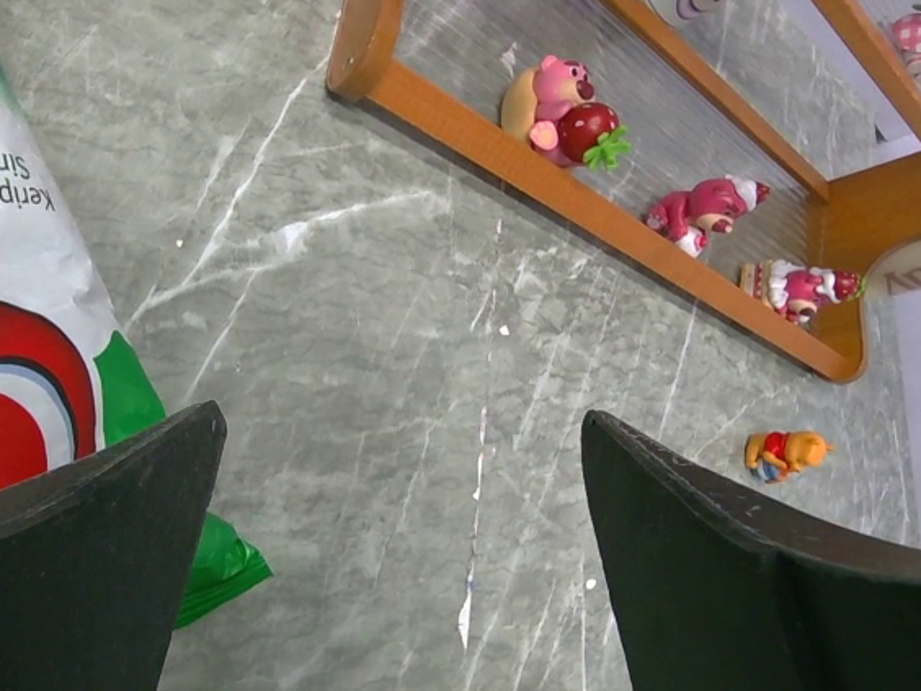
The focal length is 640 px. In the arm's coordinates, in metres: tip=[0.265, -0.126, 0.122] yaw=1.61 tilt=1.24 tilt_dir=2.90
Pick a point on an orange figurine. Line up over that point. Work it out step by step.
Orange figurine: pixel (779, 454)
Where the gripper would land: (220, 452)
Offset right in the picture: about 0.378 m
Offset up in the picture: about 0.021 m
Picture right, in the arm's axes = (cos(yaw), sin(yaw)) = (cos(1.61), sin(1.61)) = (-0.039, 0.999)
Picture up, in the arm's axes = (-sin(yaw), cos(yaw)) = (-0.999, -0.039)
Move = offset right * picture right + offset up * picture up = 0.378 * (-0.039, 0.999) + 0.021 * (-0.999, -0.039) = (-0.036, 0.377) m
New position = tip + move = (0.265, -0.126) + (-0.036, 0.377) = (0.229, 0.251) m
Distance to move = sqrt((-0.036)^2 + 0.377^2) = 0.379 m
Already lined up (within 0.02 m)? 0.379 >= 0.02, so no
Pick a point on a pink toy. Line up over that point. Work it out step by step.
Pink toy: pixel (794, 291)
Where the gripper would land: (220, 452)
Offset right in the picture: about 0.388 m
Offset up in the picture: about 0.137 m
Picture right, in the arm's axes = (cos(yaw), sin(yaw)) = (cos(1.61), sin(1.61)) = (-0.039, 0.999)
Picture up, in the arm's axes = (-sin(yaw), cos(yaw)) = (-0.999, -0.039)
Move = offset right * picture right + offset up * picture up = 0.388 * (-0.039, 0.999) + 0.137 * (-0.999, -0.039) = (-0.152, 0.382) m
New position = tip + move = (0.265, -0.126) + (-0.152, 0.382) = (0.113, 0.256) m
Distance to move = sqrt((-0.152)^2 + 0.382^2) = 0.411 m
Already lined up (within 0.02 m)? 0.411 >= 0.02, so no
